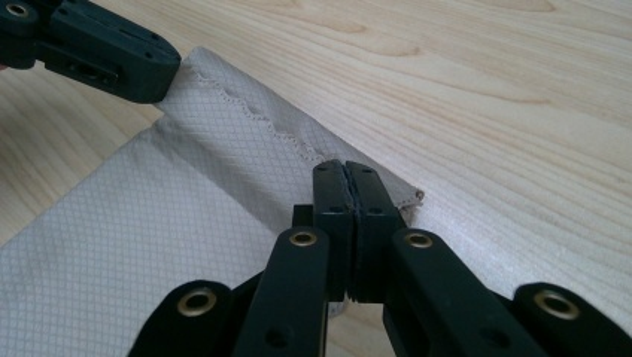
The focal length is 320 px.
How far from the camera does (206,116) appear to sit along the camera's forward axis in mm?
120

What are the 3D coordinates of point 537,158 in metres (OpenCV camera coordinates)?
(0.094, -0.009, 0.136)

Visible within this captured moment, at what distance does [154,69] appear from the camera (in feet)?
0.389

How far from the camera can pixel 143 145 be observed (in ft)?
0.529

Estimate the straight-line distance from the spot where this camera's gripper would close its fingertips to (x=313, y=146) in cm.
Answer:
2.2

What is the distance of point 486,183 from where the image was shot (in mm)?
134

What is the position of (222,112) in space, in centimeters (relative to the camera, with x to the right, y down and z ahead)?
(-3.4, -2.5, 12.0)

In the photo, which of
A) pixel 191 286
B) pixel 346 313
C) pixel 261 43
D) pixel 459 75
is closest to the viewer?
pixel 191 286

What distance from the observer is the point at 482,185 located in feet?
0.437

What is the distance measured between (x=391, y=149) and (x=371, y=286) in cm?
8.1

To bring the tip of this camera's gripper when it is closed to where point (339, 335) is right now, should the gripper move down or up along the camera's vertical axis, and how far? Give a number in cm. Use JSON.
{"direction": "down", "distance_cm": 4.8}

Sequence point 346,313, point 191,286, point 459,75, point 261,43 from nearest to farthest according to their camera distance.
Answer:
point 191,286 < point 346,313 < point 459,75 < point 261,43

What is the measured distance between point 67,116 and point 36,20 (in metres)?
0.097

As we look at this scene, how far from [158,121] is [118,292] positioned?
83 mm

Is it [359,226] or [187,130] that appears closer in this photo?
[359,226]

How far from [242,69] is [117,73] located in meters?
0.075

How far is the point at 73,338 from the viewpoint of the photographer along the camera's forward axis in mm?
123

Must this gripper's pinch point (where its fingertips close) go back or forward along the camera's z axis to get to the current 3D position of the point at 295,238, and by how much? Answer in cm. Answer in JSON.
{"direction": "back", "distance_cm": 4.1}

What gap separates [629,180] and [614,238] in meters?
0.027

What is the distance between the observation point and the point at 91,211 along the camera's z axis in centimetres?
14.6

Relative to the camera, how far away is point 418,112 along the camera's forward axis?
0.153m

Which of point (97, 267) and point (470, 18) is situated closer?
point (97, 267)

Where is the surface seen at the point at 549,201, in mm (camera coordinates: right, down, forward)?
(93, 9, 127)

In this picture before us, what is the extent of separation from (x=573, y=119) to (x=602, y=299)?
0.077m

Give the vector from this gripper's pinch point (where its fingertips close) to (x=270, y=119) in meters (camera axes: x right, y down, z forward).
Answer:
(-0.025, -0.030, 0.006)

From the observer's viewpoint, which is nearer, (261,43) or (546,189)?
(546,189)

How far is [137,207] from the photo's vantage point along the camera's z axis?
5.76 inches
